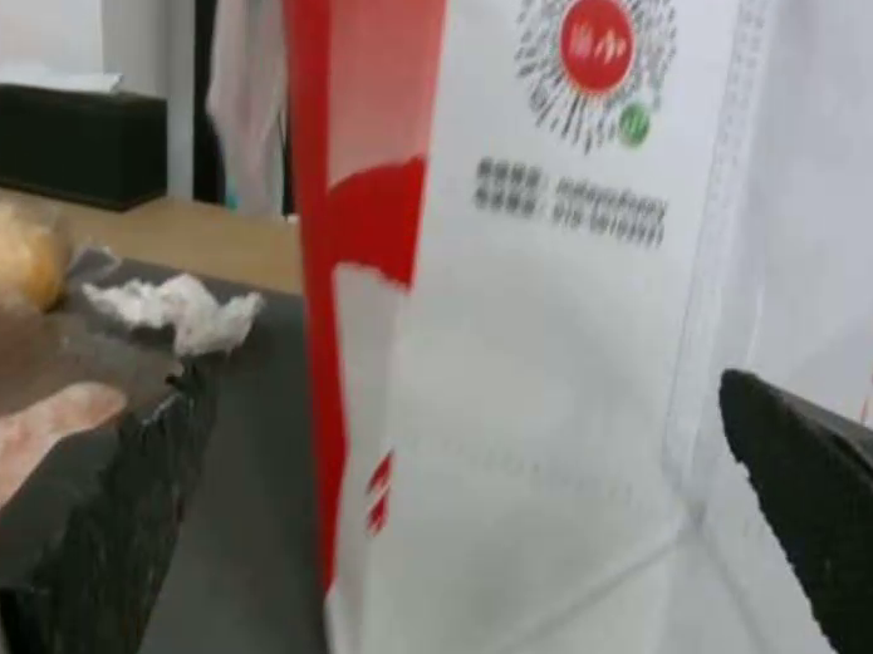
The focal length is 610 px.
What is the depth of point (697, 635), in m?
0.206
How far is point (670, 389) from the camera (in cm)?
19.1
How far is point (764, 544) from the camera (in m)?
0.197
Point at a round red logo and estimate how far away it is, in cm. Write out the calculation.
Location: (598, 43)
Edge pixels: (561, 39), (633, 44)
Apparent size = sqrt((633 - 561)^2 + (44 - 39)^2) = 72 px
Real size ≈ 2.0 cm
Distance from the camera = focal length * real size / apparent size = 610 * 2.0 / 72 = 16.9 cm
